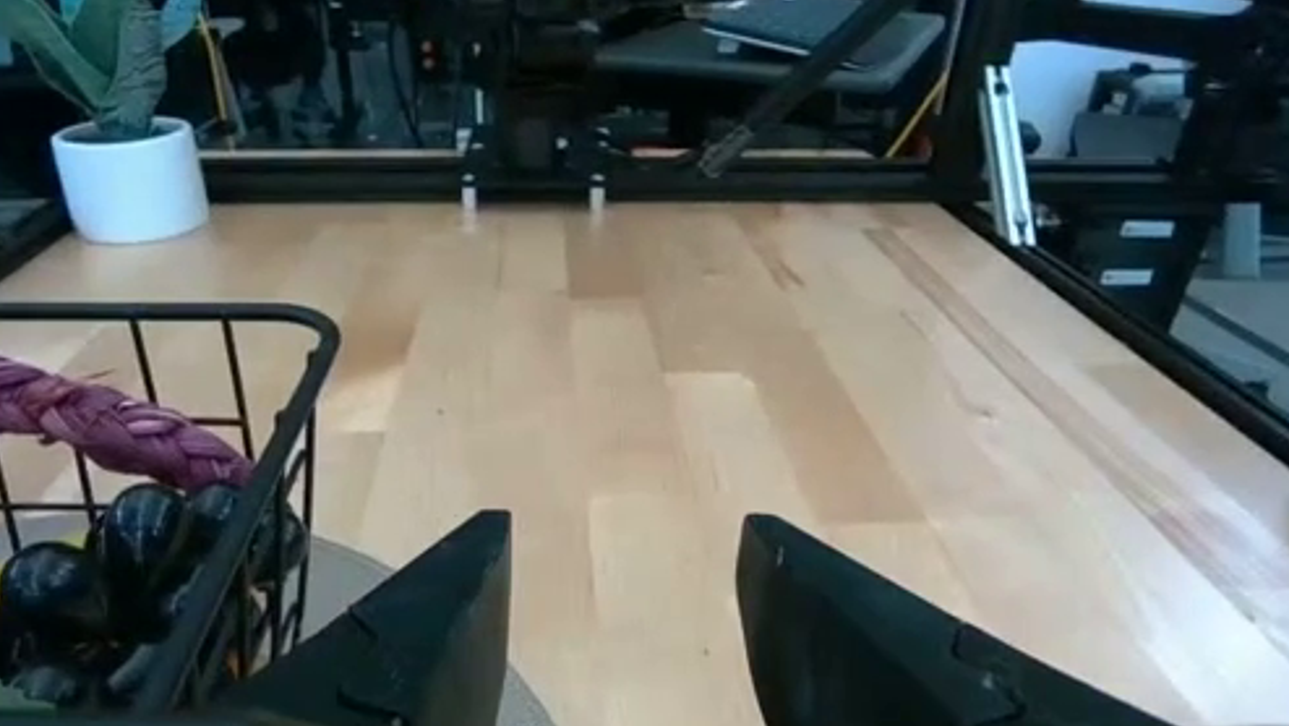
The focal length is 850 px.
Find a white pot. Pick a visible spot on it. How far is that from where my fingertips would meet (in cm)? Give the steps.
Where the fingertips would meet: at (631, 553), depth ≈ 11.0 cm
White pot: at (131, 184), depth ≈ 68.1 cm
Forward = object depth − fingertip depth = 68.1 − 11.0 = 57.1 cm
Right of the fingertips ≈ -35.3 cm
Down from the fingertips ≈ -20.0 cm
Total distance = √(forward² + right² + down²) = √(57.1² + (-35.3)² + (-20.0)²) = 70.0 cm
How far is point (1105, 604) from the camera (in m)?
0.33
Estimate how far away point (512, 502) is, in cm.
38.7
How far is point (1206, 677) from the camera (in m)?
0.30
